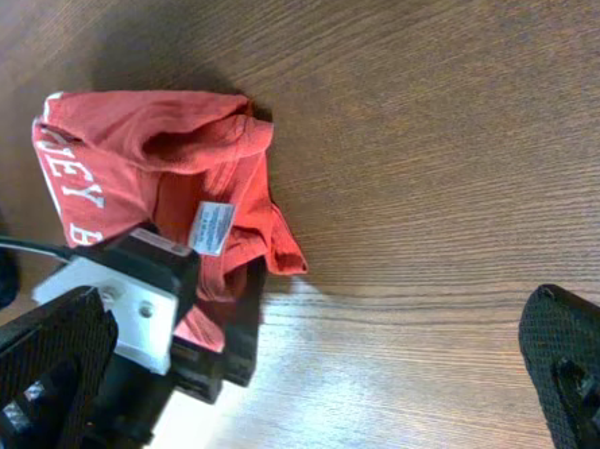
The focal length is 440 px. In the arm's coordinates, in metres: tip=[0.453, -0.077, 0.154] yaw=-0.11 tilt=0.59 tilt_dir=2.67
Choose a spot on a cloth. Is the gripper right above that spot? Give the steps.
Cloth: at (147, 153)
Spot straight below the gripper: (485, 210)
Error right in the image ≈ -0.191 m
Error up in the image ≈ 0.023 m
Image right, in the arm's axes = (cos(yaw), sin(yaw)) = (cos(-0.11), sin(-0.11)) = (0.994, -0.110)
Image up, in the arm's axes = (-sin(yaw), cos(yaw)) = (0.110, 0.994)
Move = error right * image right + error up * image up = -0.191 * (0.994, -0.110) + 0.023 * (0.110, 0.994) = (-0.187, 0.044) m
Goal = tip + move = (0.453, -0.077) + (-0.187, 0.044) = (0.266, -0.033) m
Distance to move = sqrt((-0.187)^2 + 0.044^2) = 0.192 m
Lined up (within 0.02 m)? 0.192 >= 0.02, so no
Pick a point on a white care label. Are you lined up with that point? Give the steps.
White care label: at (212, 221)
Spot straight below the gripper: (485, 210)
Error right in the image ≈ -0.158 m
Error up in the image ≈ -0.020 m
Image right, in the arm's axes = (cos(yaw), sin(yaw)) = (cos(-0.11), sin(-0.11)) = (0.994, -0.110)
Image up, in the arm's axes = (-sin(yaw), cos(yaw)) = (0.110, 0.994)
Move = error right * image right + error up * image up = -0.158 * (0.994, -0.110) + (-0.020) * (0.110, 0.994) = (-0.159, -0.003) m
Goal = tip + move = (0.453, -0.077) + (-0.159, -0.003) = (0.294, -0.080) m
Distance to move = sqrt((-0.159)^2 + (-0.003)^2) = 0.159 m
Lined up (within 0.02 m)? 0.159 >= 0.02, so no
